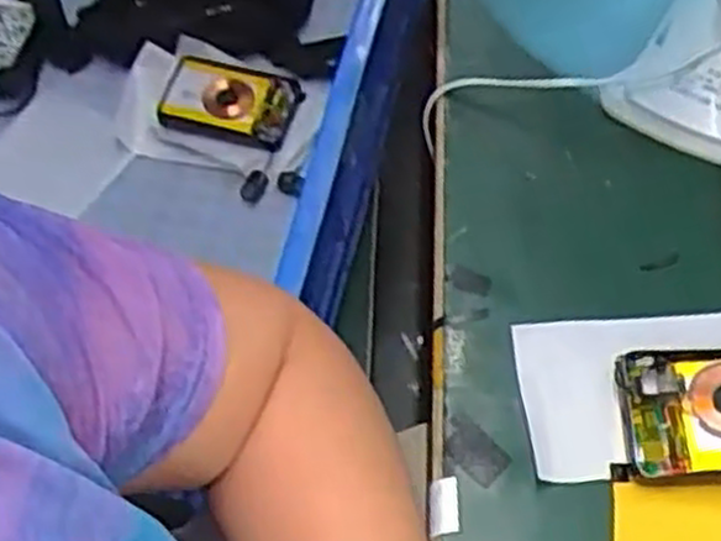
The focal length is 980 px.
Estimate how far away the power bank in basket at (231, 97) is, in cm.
82.2
